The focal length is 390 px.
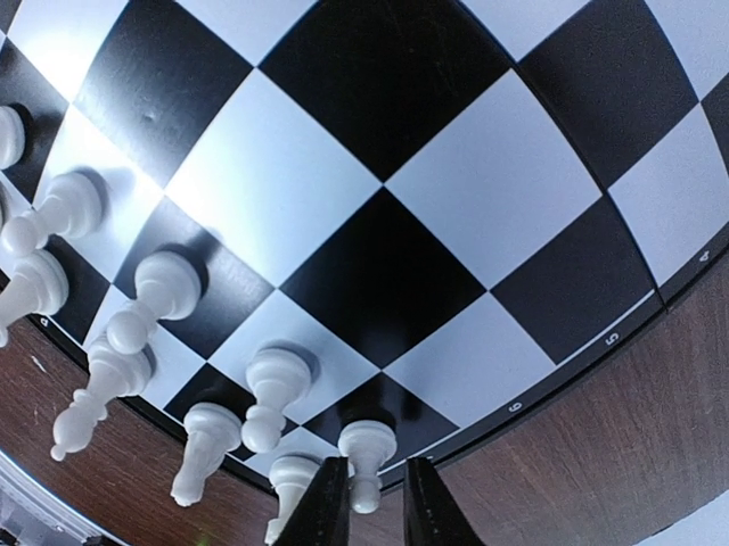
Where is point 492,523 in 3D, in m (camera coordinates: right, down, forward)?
(0.062, 0.128, 0.160)

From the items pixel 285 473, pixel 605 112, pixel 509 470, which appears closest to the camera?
pixel 605 112

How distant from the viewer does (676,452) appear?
137mm

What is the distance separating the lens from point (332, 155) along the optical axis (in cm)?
6.7

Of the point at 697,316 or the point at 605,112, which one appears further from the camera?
the point at 697,316

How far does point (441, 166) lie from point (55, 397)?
0.19m

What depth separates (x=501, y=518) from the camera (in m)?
0.16

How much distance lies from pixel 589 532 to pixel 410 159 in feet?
0.82

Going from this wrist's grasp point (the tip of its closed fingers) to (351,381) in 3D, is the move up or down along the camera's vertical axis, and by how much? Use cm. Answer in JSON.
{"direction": "up", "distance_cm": 2.8}

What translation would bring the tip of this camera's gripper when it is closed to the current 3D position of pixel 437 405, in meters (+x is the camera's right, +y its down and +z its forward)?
(0.016, -0.020, 0.003)

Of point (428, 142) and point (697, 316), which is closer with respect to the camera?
point (428, 142)

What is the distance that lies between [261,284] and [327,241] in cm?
1.8

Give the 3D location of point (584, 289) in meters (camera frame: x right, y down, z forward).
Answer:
(0.049, 0.004, 0.078)

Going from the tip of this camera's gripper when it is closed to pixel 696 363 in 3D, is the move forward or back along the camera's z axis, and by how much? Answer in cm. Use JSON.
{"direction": "forward", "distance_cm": 1.7}

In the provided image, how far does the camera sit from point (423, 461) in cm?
8.7

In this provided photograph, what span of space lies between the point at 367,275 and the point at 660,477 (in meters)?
0.21

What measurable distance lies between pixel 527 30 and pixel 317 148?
0.04 meters

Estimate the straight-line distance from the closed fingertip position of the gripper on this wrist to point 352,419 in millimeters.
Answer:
17

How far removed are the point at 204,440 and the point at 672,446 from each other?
7.91 inches

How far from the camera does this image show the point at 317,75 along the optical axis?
60mm

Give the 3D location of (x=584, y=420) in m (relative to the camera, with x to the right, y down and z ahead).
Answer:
(0.080, 0.056, 0.122)

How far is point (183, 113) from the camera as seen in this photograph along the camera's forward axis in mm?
63

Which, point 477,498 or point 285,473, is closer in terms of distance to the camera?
point 285,473

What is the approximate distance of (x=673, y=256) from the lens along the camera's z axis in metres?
0.07

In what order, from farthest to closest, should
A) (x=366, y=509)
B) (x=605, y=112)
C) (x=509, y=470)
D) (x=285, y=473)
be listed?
(x=509, y=470) → (x=285, y=473) → (x=366, y=509) → (x=605, y=112)

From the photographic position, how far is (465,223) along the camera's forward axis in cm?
7.2

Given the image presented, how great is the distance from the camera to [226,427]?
3.78 inches
